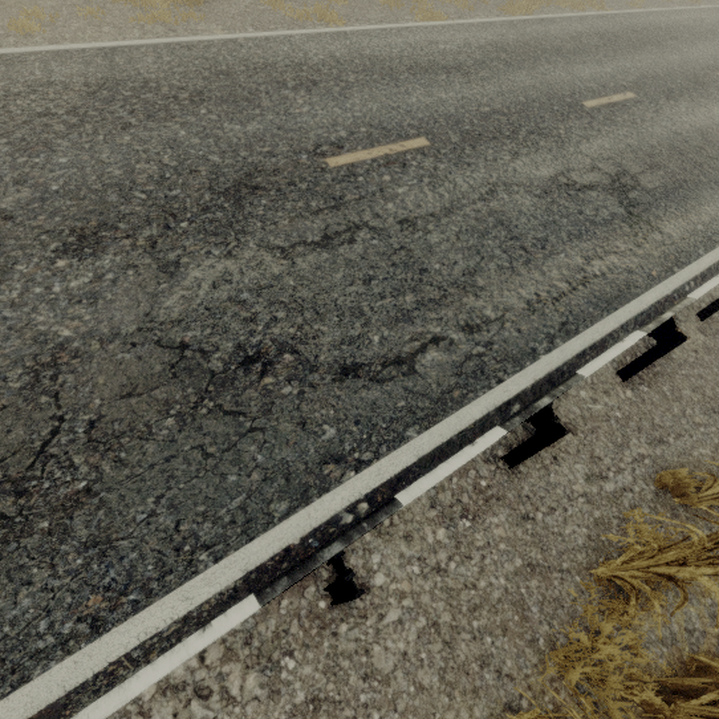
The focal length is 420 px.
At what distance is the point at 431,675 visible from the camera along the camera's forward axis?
10.1ft

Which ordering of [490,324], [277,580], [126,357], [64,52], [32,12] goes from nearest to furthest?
[277,580], [126,357], [490,324], [64,52], [32,12]

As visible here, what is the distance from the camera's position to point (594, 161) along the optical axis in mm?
7133

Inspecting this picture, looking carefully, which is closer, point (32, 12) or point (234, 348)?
point (234, 348)

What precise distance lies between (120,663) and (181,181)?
4525mm

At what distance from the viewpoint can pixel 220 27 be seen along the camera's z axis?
744 cm

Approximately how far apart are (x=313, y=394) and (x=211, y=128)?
3.97 m

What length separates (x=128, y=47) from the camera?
6210mm

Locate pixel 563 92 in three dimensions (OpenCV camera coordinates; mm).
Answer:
(3917, -5155, 8321)

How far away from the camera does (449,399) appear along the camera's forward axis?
4.14 meters

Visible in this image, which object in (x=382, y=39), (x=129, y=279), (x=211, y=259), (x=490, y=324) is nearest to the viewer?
(x=129, y=279)

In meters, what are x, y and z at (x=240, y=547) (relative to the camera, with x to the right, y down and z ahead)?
(-0.87, 1.38, 3.08)

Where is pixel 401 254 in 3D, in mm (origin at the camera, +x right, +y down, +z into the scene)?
(479, -1226, 4964)

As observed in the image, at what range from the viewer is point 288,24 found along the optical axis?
8.05 metres

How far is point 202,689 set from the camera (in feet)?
8.93

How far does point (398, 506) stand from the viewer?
2.69 meters

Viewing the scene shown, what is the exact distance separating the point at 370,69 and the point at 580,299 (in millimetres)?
5265

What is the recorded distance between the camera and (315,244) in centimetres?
472

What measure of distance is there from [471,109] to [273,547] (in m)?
7.32

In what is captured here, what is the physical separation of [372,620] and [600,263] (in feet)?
17.1

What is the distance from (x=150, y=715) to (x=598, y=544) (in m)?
3.73

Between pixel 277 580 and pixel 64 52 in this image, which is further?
pixel 64 52

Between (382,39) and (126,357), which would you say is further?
(382,39)
